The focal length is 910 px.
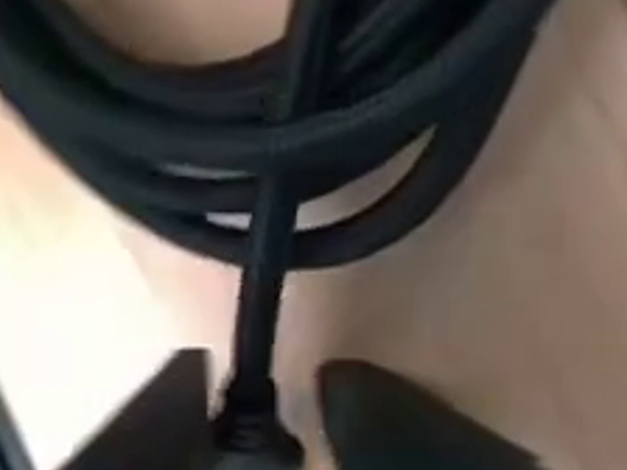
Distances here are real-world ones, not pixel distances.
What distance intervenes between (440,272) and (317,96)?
0.020 m

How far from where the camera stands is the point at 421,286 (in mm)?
89

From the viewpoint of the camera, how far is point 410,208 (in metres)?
0.082

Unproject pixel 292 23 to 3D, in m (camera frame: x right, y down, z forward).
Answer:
(-0.002, -0.018, 0.079)

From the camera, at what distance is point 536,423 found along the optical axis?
0.088 metres

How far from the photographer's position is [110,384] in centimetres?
12.5

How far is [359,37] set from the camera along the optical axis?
0.078 metres

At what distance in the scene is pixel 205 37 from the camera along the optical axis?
9.2cm

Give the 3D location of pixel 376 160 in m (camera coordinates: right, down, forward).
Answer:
(0.005, -0.007, 0.082)

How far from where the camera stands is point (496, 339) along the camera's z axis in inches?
3.38

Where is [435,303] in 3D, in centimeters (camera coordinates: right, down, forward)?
(1.1, 0.7, 8.9)

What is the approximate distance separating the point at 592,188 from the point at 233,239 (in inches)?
1.42

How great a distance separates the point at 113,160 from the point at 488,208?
0.132 ft

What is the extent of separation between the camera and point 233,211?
0.306 feet

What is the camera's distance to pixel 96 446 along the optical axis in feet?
0.250
